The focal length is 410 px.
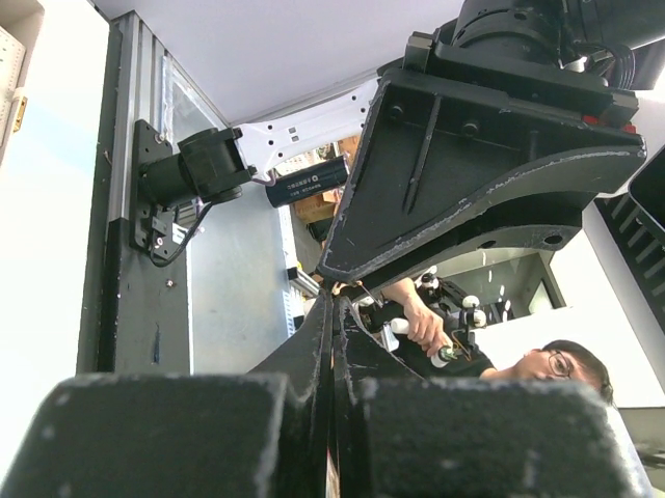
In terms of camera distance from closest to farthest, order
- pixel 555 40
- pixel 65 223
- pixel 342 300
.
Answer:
pixel 342 300 → pixel 555 40 → pixel 65 223

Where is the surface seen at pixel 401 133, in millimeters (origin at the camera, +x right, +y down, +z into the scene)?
(26, -48, 162)

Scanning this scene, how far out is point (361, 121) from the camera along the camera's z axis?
0.49 metres

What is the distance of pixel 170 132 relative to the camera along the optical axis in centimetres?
63.3

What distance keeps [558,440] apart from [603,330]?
4437 mm

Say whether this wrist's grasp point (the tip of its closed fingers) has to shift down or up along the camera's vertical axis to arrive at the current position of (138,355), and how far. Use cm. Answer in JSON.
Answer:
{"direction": "down", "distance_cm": 9.5}

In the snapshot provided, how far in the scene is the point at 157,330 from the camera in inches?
18.86

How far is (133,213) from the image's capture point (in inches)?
19.36

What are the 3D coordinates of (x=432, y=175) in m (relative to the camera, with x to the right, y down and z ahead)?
(0.036, -0.029, 0.153)

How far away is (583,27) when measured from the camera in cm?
18.6

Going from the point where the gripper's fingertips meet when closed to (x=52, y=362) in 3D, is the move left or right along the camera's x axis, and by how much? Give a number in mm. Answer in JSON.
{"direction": "left", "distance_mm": 245}

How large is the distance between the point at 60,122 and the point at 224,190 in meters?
0.18

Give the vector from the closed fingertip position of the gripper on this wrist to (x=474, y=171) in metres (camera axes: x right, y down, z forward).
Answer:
(0.054, -0.048, 0.004)

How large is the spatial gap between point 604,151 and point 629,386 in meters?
4.18

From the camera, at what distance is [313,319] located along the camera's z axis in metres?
0.11

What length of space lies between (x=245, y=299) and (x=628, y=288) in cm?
377.3

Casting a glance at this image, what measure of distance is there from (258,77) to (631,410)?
3990 millimetres

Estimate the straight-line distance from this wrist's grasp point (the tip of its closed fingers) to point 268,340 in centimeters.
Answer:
64.3

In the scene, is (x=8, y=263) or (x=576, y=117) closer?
(x=576, y=117)

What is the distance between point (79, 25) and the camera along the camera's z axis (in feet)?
1.67

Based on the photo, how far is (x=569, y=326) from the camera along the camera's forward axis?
6.962 feet

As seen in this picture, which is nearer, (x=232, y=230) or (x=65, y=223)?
(x=65, y=223)

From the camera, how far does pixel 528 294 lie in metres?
4.36

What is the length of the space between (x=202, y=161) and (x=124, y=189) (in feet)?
0.35

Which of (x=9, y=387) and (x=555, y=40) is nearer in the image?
(x=555, y=40)

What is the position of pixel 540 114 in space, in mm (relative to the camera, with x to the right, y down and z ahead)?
(76, -51, 149)

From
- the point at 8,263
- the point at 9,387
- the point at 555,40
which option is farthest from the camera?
the point at 8,263
